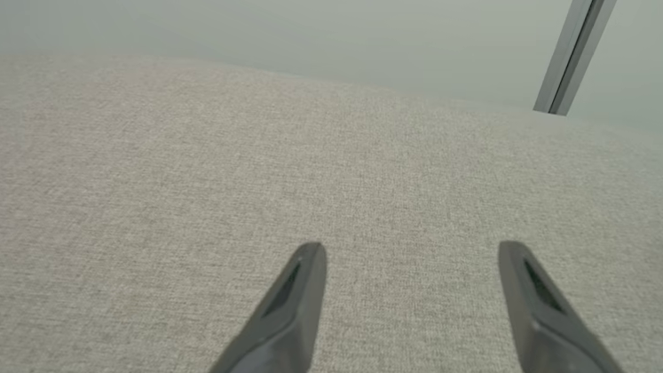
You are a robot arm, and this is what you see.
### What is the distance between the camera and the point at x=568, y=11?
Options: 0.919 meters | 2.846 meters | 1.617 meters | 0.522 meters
0.522 meters

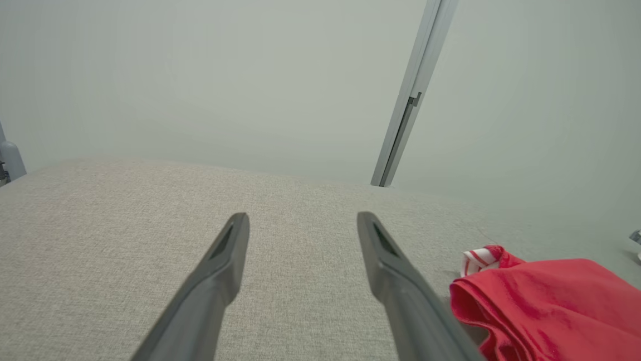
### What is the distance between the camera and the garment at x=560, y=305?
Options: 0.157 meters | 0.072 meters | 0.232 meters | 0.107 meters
0.232 meters

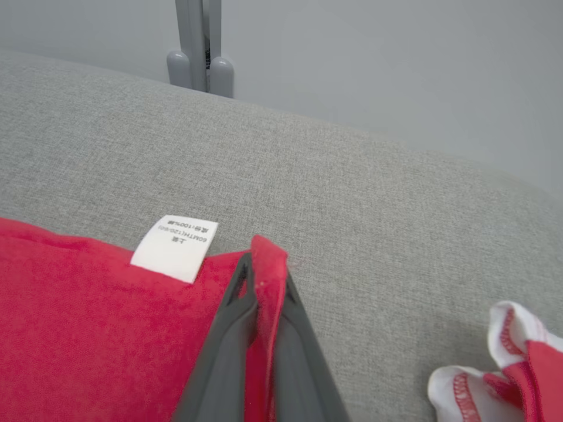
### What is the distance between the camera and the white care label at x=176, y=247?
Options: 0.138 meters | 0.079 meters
0.138 meters

